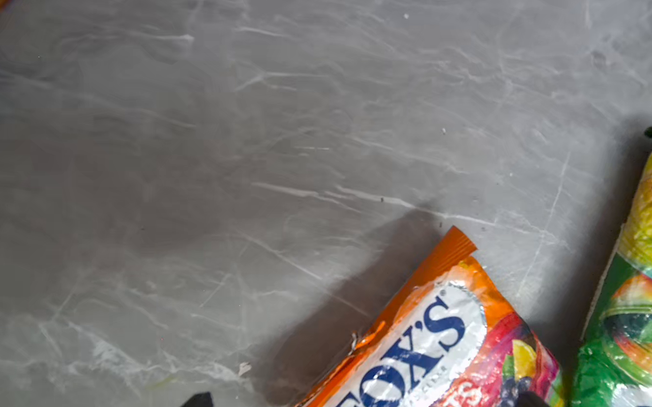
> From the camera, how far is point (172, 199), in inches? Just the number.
6.7
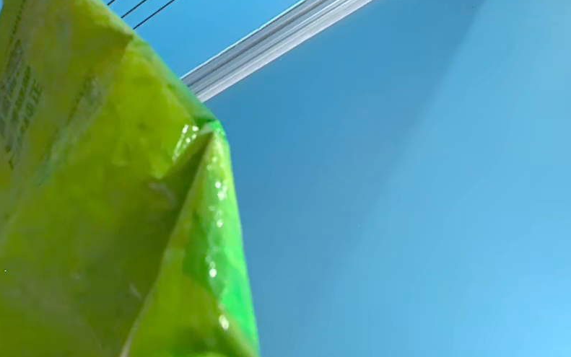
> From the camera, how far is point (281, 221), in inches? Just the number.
32.6
